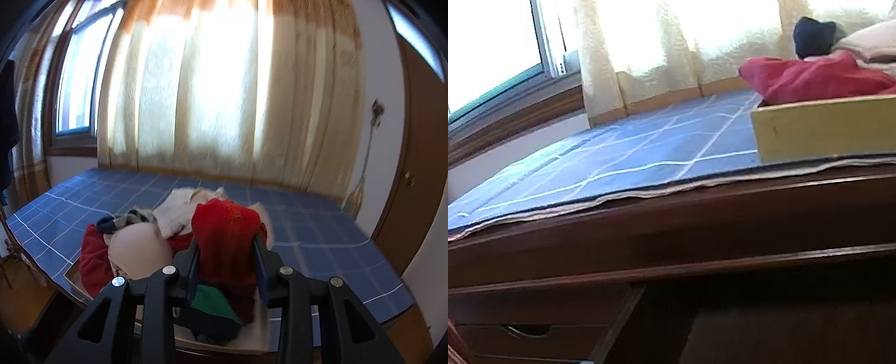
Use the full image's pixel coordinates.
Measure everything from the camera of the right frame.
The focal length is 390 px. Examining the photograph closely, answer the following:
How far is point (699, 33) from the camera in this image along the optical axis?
729 mm

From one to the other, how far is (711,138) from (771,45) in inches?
18.06

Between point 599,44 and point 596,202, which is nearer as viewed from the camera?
point 596,202

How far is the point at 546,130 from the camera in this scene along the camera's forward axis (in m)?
0.965

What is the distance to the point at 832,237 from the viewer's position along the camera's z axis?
7.59 inches

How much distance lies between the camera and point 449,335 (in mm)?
448

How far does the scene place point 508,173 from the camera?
0.550 m

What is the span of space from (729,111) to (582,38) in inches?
18.69

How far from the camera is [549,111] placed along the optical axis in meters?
0.948

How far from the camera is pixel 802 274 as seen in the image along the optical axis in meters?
0.351

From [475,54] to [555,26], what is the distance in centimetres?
35.1

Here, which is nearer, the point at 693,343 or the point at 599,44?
the point at 693,343

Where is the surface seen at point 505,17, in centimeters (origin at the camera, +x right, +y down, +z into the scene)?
(-52.4, -50.4, 101.1)

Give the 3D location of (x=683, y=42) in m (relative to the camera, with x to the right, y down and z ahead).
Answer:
(0.010, -0.282, 0.744)

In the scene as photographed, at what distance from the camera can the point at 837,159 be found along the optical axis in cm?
18.2

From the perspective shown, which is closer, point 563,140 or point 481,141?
point 563,140

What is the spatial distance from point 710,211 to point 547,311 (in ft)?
0.718
